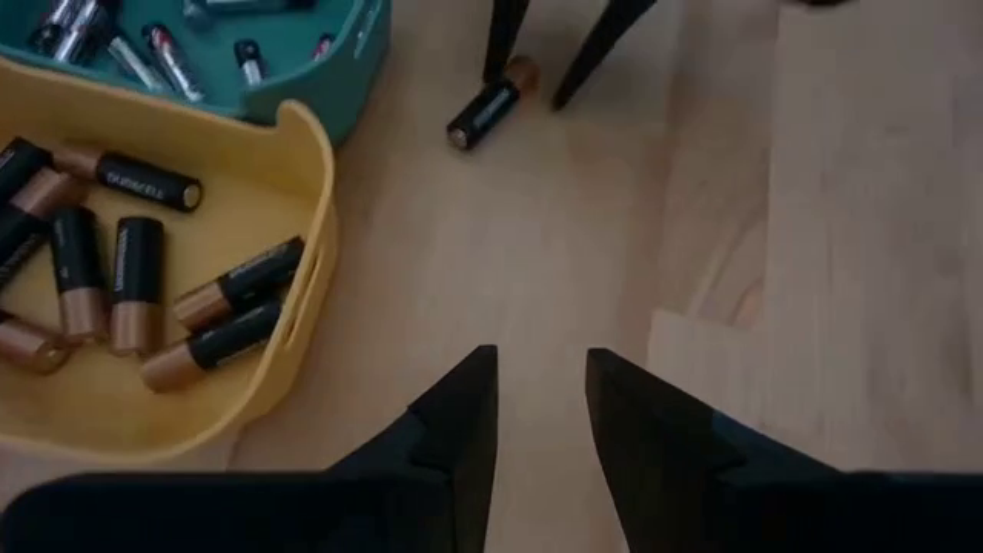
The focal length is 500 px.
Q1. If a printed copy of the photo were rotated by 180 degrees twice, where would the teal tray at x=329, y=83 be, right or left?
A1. Left.

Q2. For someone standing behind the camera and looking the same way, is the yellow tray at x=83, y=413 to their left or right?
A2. Left.

